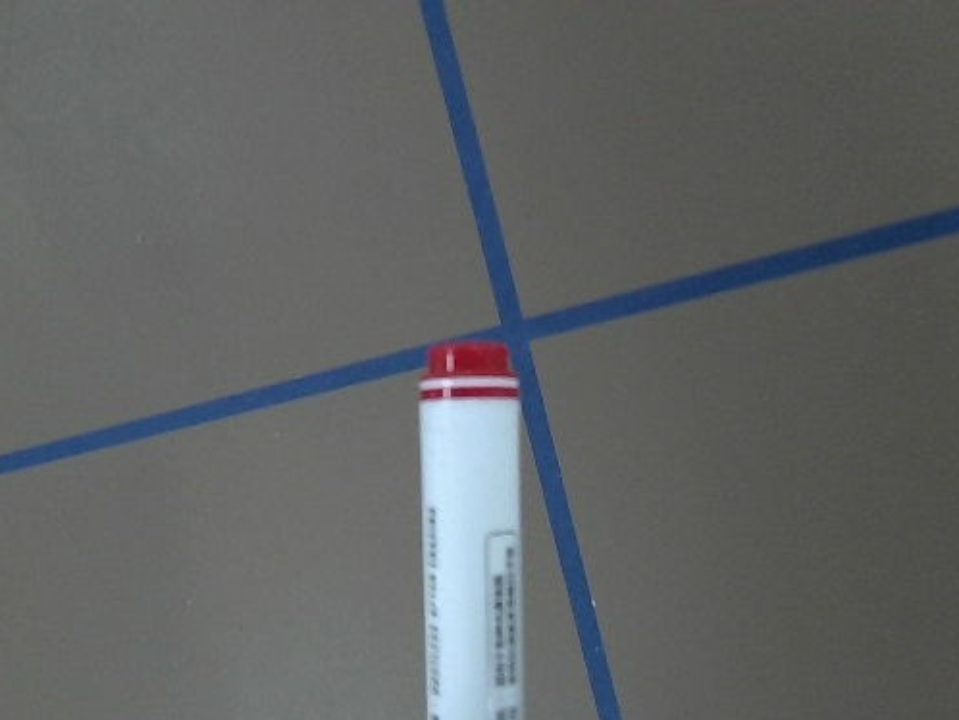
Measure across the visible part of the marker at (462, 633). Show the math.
True span ≈ 1.4 cm
Endpoints: (425, 634), (519, 632)
Apparent span = √((519 - 425)² + (634 - 632)²) = 94 px
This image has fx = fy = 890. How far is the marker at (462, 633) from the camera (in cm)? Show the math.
Depth = focal length · true span / apparent span = 890 · 1.4 / 94 = 13.3 cm
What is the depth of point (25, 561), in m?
0.48
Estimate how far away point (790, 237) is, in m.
0.35
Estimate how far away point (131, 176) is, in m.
0.42
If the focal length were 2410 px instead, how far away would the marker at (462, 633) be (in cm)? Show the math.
Depth = focal length · true span / apparent span = 2410 · 1.4 / 94 = 35.9 cm
